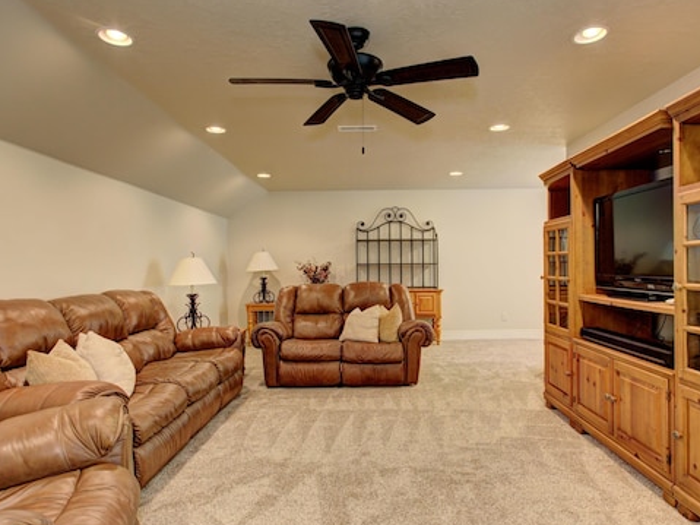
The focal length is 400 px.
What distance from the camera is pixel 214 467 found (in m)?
2.50

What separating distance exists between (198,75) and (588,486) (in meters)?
3.48

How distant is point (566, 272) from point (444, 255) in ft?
11.8

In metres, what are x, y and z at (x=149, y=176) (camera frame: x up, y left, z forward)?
(0.90, 2.10, 4.28)

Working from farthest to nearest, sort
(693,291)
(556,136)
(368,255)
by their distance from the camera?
(368,255)
(556,136)
(693,291)

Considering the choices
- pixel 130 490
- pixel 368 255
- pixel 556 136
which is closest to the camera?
pixel 130 490

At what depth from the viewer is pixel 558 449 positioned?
8.61 feet

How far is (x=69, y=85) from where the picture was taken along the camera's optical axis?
264 cm

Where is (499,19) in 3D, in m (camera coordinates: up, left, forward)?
(1.27, -0.78, 2.09)

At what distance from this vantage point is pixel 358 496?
2.14m

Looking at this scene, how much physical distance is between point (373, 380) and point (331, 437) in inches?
48.4

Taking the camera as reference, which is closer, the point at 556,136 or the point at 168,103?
the point at 168,103

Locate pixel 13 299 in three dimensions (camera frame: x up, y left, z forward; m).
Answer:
(-0.25, 2.23, 2.72)

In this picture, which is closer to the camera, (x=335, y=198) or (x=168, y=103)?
(x=168, y=103)

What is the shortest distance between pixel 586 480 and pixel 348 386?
232cm

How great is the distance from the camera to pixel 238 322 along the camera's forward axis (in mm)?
6900

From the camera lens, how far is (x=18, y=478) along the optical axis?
1510 millimetres

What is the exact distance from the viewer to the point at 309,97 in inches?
120

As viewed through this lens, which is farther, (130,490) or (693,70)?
(693,70)

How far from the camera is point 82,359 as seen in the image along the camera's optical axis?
2.48 meters

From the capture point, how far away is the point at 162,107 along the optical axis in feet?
10.8

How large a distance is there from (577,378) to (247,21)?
3195 mm

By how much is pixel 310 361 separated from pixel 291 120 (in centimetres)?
233
